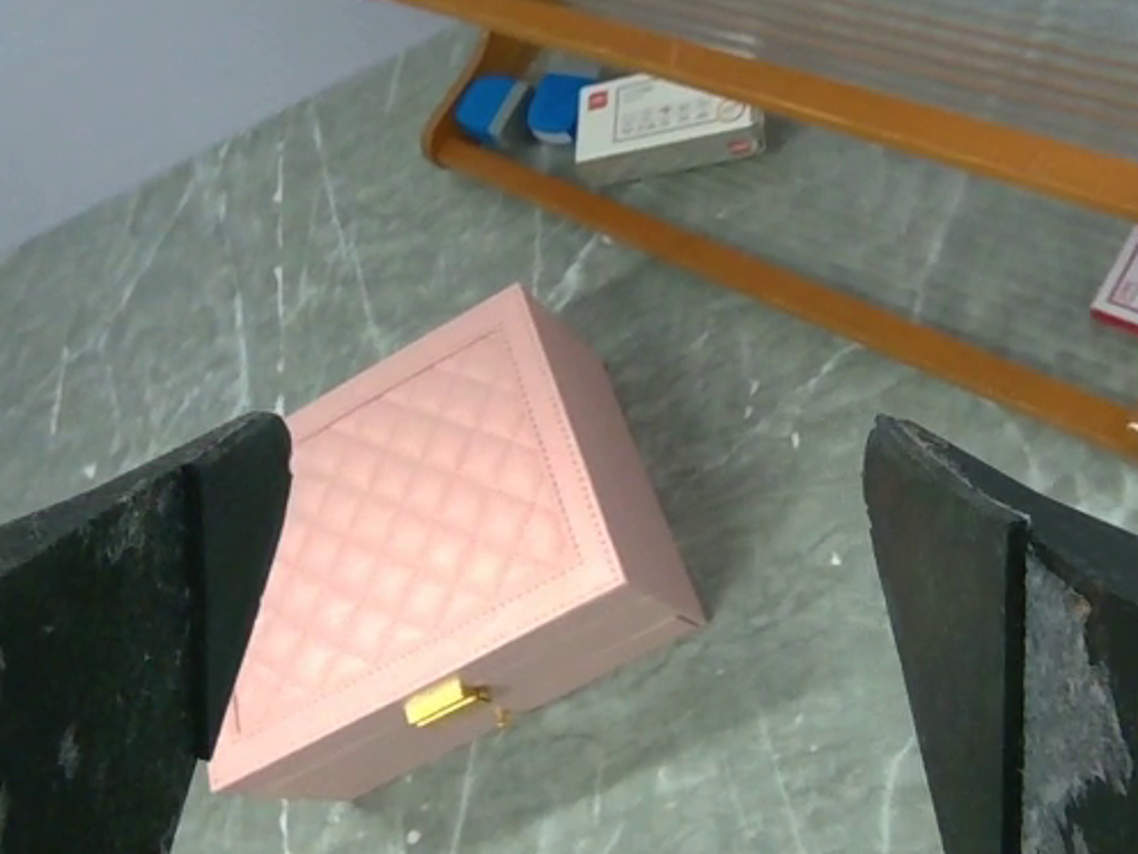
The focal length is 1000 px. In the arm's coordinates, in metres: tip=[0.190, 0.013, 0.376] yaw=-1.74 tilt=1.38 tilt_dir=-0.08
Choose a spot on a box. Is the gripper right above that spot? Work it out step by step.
Box: at (476, 586)
Spot straight below the gripper: (923, 714)
Offset right in the picture ≈ -0.178 m
Offset up in the picture ≈ 0.051 m
Picture right, in the arm's axes = (cos(yaw), sin(yaw)) = (cos(-1.74), sin(-1.74)) = (-0.168, -0.986)
Picture up, in the arm's axes = (-sin(yaw), cos(yaw)) = (0.986, -0.168)
Move = offset right * picture right + offset up * picture up = -0.178 * (-0.168, -0.986) + 0.051 * (0.986, -0.168) = (0.080, 0.167) m
Target = tip + move = (0.190, 0.013) + (0.080, 0.167) = (0.270, 0.180) m
Length of the move = sqrt(0.080^2 + 0.167^2) = 0.185 m
Lined up (within 0.02 m)? 0.185 >= 0.02, so no
